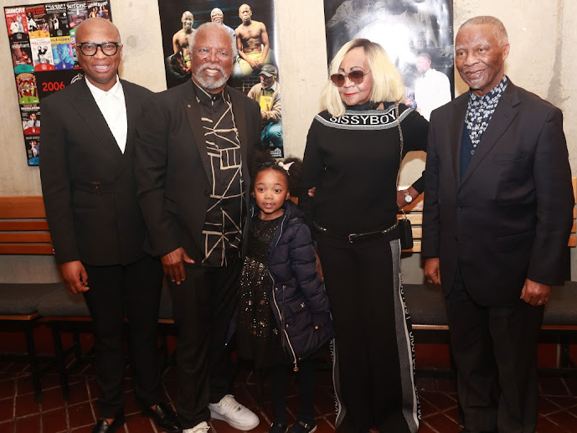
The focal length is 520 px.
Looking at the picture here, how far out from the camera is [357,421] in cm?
285

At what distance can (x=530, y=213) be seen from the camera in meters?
2.38

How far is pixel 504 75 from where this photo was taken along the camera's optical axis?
2.41 meters

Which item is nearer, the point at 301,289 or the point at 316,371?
the point at 301,289

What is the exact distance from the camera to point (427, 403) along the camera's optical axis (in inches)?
130

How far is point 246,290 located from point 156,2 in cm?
224

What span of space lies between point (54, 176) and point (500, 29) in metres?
2.32

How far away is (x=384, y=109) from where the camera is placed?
264 cm

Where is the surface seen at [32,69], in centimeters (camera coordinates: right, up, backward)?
(-197, 113, -398)

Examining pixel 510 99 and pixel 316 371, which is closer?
pixel 510 99

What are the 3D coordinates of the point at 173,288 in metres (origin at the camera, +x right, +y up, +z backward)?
(-0.62, -0.39, -2.80)

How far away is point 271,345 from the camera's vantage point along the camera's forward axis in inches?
113

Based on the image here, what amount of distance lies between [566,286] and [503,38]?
70.9 inches

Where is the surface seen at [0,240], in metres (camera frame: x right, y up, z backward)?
(-2.31, -0.19, -4.15)

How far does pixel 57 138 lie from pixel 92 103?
0.86ft

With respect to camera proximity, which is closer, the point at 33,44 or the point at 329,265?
the point at 329,265

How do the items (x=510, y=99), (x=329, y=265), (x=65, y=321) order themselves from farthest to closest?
(x=65, y=321) → (x=329, y=265) → (x=510, y=99)

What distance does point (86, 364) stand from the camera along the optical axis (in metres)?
4.05

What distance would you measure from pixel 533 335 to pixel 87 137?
98.0 inches

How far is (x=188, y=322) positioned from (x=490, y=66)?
1.97 metres

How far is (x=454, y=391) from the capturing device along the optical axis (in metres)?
3.42

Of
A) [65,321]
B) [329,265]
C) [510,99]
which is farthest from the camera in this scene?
[65,321]

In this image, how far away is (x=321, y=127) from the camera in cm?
270
